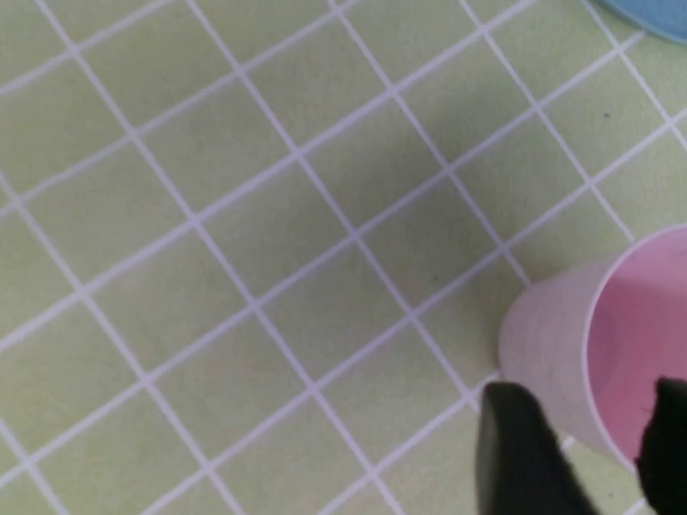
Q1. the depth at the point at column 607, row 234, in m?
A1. It's roughly 0.278 m from the lens.

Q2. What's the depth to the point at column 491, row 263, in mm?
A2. Estimated at 269 mm.

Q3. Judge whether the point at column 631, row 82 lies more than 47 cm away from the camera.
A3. No

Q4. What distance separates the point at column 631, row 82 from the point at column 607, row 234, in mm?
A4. roughly 70 mm

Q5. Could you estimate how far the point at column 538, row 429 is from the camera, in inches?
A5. Looks like 3.7 in.

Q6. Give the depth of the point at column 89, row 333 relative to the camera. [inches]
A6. It's 9.5 in away.

